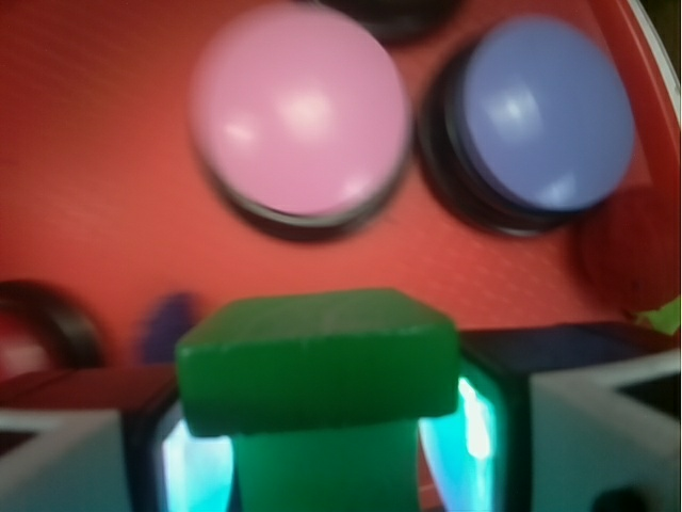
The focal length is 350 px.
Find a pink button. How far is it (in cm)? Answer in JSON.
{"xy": [301, 109], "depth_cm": 11.5}
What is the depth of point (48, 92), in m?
0.15
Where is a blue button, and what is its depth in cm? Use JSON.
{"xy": [546, 115], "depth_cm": 11.8}
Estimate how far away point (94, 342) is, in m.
0.15
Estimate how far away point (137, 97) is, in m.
0.15
